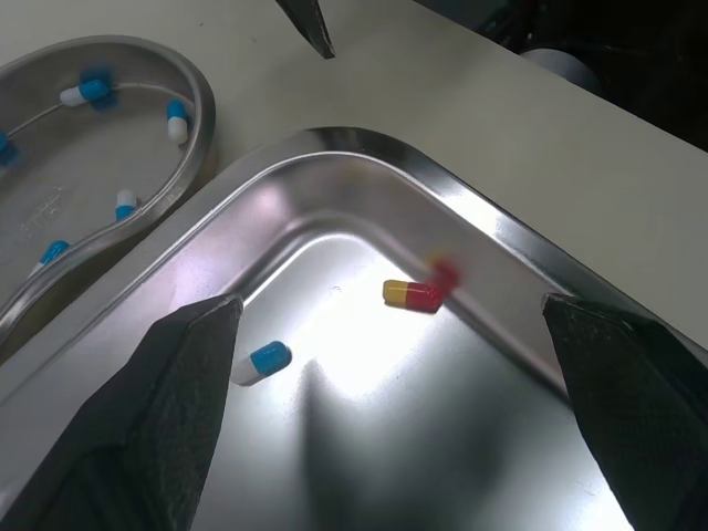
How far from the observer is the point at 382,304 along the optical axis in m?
0.145

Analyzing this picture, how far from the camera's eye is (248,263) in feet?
0.494

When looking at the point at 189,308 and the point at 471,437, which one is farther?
the point at 471,437

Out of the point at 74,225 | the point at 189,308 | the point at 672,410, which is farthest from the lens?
the point at 74,225

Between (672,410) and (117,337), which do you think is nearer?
(672,410)

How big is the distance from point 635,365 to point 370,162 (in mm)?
94

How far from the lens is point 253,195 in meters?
0.142

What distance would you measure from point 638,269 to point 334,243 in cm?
10.1

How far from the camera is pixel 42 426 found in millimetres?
131

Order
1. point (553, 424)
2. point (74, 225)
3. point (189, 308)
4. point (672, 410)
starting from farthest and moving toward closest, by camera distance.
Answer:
point (74, 225) → point (553, 424) → point (189, 308) → point (672, 410)

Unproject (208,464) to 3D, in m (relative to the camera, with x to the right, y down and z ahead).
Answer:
(-0.027, 0.036, 0.078)

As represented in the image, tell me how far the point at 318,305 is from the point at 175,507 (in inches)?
3.48

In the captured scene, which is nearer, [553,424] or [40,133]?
[553,424]

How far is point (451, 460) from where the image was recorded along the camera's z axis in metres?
0.125

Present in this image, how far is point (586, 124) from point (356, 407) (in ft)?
0.445

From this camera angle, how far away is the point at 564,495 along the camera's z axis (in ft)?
0.386

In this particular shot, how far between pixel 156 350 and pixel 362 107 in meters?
0.140

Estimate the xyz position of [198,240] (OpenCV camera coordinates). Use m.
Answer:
(-0.050, -0.008, 0.138)

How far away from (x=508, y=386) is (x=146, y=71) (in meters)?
0.197

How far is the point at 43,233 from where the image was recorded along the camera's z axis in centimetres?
17.6

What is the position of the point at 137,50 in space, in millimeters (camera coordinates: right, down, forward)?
(-95, -94, 187)

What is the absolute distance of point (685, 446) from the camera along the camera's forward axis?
0.060m

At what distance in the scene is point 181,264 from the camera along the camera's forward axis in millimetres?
138
